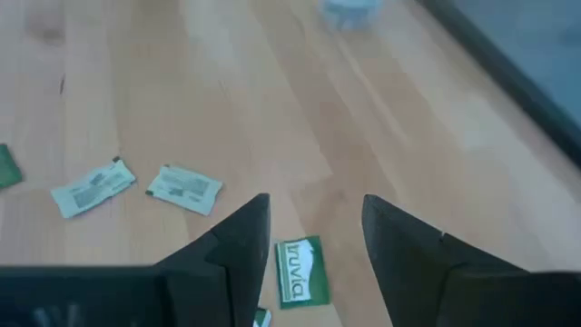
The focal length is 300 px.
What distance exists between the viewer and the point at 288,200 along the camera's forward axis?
0.868 ft

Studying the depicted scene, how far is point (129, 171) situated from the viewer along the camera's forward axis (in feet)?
0.886

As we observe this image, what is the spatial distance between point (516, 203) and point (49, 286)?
341mm

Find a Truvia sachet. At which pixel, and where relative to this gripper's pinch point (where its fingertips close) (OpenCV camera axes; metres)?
[298, 269], offset (-0.004, 0.067, 0.125)

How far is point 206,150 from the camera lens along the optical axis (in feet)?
0.939

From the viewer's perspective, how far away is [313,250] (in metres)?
0.242

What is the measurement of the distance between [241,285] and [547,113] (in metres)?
0.403

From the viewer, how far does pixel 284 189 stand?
27.0cm

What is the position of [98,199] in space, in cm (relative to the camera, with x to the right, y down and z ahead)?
(-16.6, 3.3, 25.4)

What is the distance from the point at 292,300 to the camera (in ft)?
0.730

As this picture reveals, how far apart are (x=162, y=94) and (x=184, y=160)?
9.0 cm

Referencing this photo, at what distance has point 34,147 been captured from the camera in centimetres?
27.8

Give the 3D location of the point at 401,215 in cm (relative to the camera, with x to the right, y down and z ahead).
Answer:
(3.3, 1.6, 8.7)

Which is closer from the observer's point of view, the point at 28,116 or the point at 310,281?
the point at 310,281

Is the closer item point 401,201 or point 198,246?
point 198,246

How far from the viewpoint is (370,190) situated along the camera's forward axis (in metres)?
0.274

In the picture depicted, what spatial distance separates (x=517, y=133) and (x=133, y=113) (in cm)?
41.1

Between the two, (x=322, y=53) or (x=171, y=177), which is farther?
(x=322, y=53)
